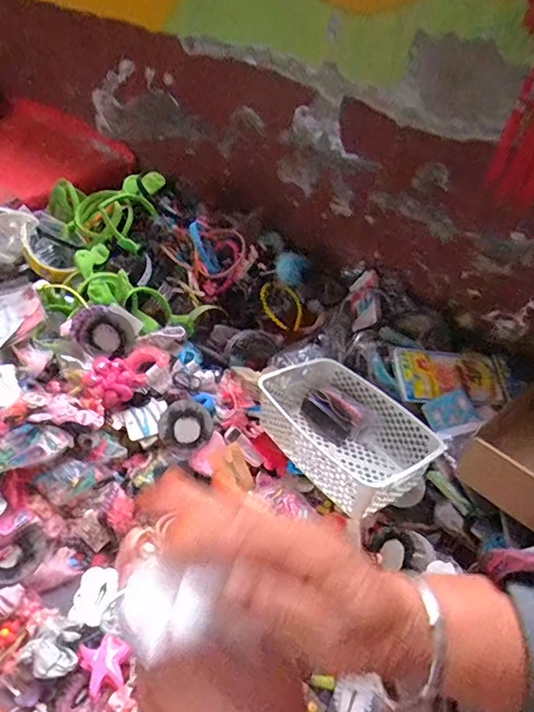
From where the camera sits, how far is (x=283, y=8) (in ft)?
3.440

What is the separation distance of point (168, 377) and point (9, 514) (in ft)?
1.110

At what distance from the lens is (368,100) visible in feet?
3.466

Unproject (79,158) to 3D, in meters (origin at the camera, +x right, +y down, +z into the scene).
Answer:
(-0.600, -0.632, 1.564)

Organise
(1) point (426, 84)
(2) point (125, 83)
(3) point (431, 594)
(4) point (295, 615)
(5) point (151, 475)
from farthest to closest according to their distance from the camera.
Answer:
1. (2) point (125, 83)
2. (1) point (426, 84)
3. (5) point (151, 475)
4. (3) point (431, 594)
5. (4) point (295, 615)

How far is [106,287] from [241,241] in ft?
1.131

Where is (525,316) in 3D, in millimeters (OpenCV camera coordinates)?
(574, -88, 1080)

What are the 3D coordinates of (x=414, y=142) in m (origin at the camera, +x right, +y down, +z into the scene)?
(0.316, -0.456, 1.042)

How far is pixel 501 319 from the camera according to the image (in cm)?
111.9

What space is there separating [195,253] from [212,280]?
7.1 centimetres

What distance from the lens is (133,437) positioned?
85.6 centimetres

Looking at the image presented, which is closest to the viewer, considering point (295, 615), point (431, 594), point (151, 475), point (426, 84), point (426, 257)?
point (295, 615)

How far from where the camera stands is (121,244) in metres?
1.014

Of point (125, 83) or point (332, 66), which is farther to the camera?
point (125, 83)

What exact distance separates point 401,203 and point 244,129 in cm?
46.3

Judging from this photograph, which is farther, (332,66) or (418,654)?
(332,66)

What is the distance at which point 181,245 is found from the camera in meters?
1.128

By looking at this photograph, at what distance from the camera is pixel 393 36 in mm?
955

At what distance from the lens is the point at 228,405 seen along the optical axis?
0.942 metres

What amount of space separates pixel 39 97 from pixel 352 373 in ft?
4.910

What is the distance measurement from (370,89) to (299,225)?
384 mm

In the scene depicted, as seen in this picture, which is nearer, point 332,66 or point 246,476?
point 246,476

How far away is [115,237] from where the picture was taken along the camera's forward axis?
1028mm
